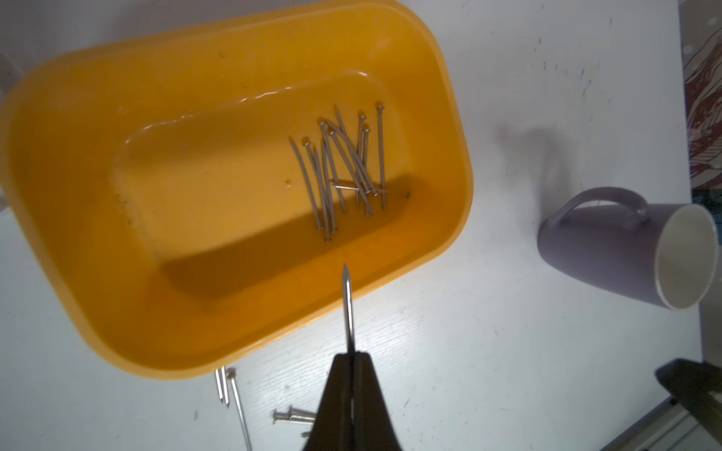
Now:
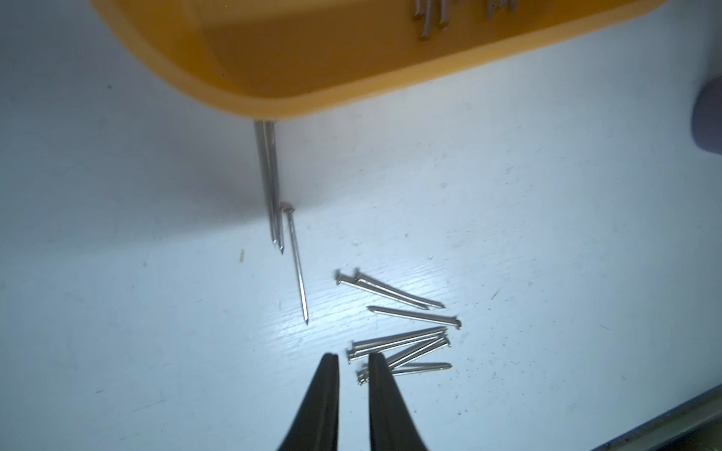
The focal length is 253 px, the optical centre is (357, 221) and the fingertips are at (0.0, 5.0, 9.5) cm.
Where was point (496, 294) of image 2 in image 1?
[407, 402]
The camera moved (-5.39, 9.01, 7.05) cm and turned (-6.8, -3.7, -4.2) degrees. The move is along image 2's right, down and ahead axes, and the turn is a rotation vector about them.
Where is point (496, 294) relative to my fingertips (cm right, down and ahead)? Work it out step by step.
Same point in image 1: (407, 402)
Lens distortion: small
Without the rotation = (407, 402) rotated by (6.8, 3.7, 4.2) degrees = (408, 365)
Parallax in x = 408 − 496 = -88 px
Pixels from centre = 408 − 357 = 51 px
Depth = (focal length × move right − pixels from centre × move ahead) / parallax = (253 × (-5.39) − 51 × 7.05) / (-88) = (-1363.67 − 359.55) / (-88) = -1723.22 / (-88) = 19.6 cm
Right of the camera ≈ 10.8 cm
Down from the camera ≈ 5.3 cm
Offset = (right, down, depth) − fingertips = (10.8, 5.3, 19.6) − (0.0, 5.0, 9.5) = (10.8, 0.3, 10.1) cm
If I closed now, would that point be between the fingertips? no
